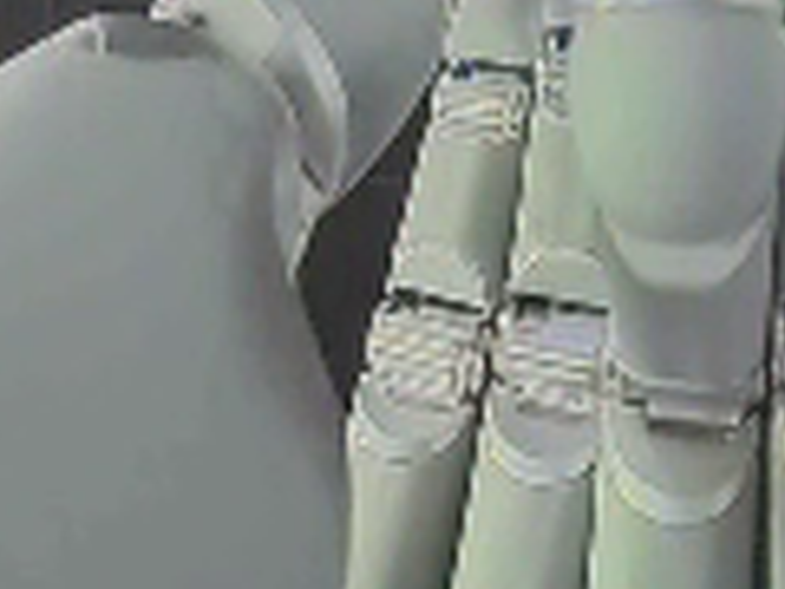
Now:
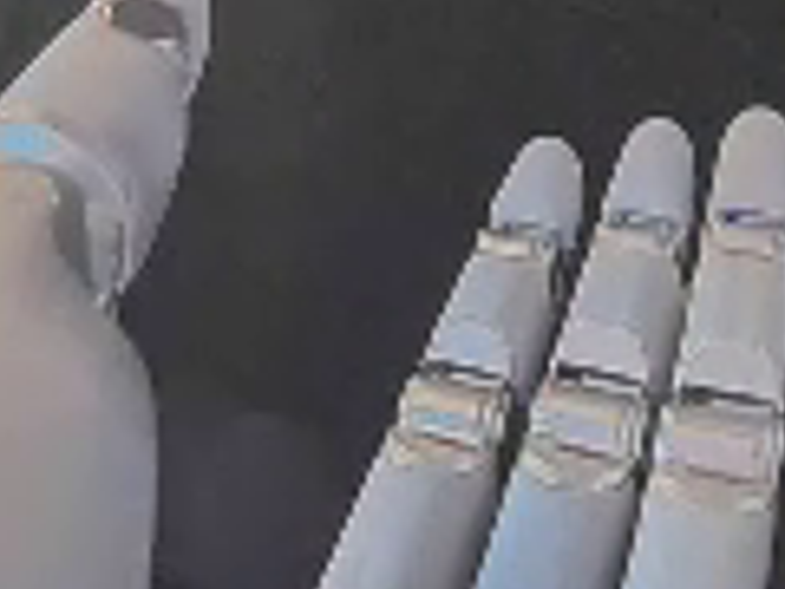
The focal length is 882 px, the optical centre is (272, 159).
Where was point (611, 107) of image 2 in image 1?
hidden
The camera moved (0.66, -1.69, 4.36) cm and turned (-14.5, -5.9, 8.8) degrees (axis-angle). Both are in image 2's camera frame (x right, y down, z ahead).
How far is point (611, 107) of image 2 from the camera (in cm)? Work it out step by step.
Same point in image 1: hidden, so can't triangulate
Depth ≈ 68.5 cm
